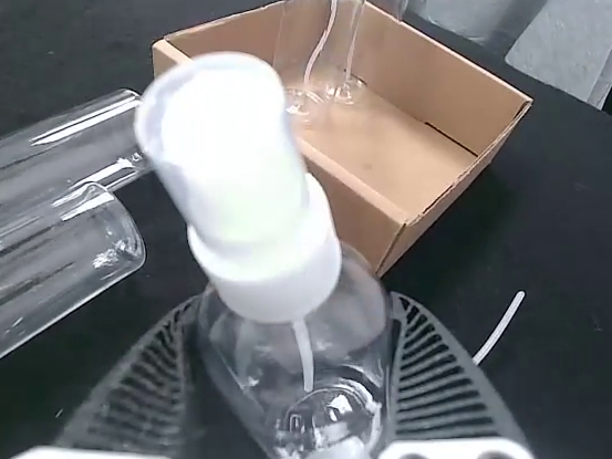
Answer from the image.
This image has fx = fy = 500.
**Question:** How far does the spot at (292, 102) lie from the point of view of this shot? Give it in m.
**Answer:** 0.307

**Question:** Estimate the camera's range to the spot at (19, 261). Give it in m.
**Answer:** 0.188

**Question:** How much distance separates the camera from the spot at (298, 366)? Give it in m.
**Answer:** 0.105

**Question:** The spot at (298, 366) to the spot at (19, 261), how far? Give it in m.
**Answer:** 0.134

**Question:** Measured from the camera, is the spot at (118, 346) farther than the spot at (381, 70)? (Y/N)
**Answer:** N.

**Question:** Estimate the camera's range to the spot at (469, 396). Give it in m.
**Answer:** 0.093

**Question:** How far away does the spot at (49, 248) sit from the point where this was shot? Give it in m.
**Answer:** 0.193

**Question:** Report the point-to-point distance between the spot at (118, 346) and the spot at (292, 102). Give it in m.
**Answer:** 0.178

